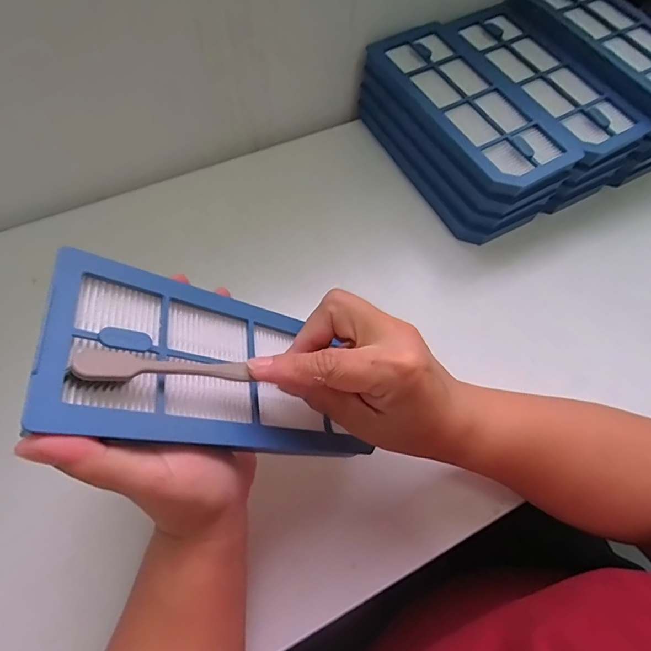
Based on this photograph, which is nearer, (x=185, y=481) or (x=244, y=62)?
(x=185, y=481)

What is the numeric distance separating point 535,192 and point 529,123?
6.0 centimetres

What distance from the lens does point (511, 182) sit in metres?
0.343

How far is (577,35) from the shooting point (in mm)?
405

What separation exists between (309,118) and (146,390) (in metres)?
0.366

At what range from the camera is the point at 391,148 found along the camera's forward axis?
1.451 feet

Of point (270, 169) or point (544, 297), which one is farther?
point (544, 297)

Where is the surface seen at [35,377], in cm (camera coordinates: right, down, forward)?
(-11.2, 2.0, 16.4)

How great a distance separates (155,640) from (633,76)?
1.784 feet

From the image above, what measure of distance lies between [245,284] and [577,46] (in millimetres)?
468

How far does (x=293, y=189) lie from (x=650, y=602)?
0.511m

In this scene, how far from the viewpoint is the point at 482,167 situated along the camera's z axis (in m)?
0.351

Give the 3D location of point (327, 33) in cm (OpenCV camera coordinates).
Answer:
(0.2, -26.3, 38.4)

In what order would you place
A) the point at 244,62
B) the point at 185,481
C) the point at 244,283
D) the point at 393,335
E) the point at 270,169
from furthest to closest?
1. the point at 244,283
2. the point at 270,169
3. the point at 244,62
4. the point at 393,335
5. the point at 185,481

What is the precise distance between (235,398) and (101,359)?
7.2 centimetres

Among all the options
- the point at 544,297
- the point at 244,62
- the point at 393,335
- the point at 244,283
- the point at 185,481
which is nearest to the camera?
the point at 185,481

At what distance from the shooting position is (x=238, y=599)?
0.762 feet

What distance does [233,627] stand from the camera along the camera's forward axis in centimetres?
22.4

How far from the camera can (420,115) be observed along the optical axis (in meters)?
0.387

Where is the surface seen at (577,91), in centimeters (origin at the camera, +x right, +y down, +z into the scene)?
(23.2, -21.5, 39.1)

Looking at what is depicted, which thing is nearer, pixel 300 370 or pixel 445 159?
pixel 300 370

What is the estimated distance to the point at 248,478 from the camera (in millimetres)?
233

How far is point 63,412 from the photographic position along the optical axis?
166mm
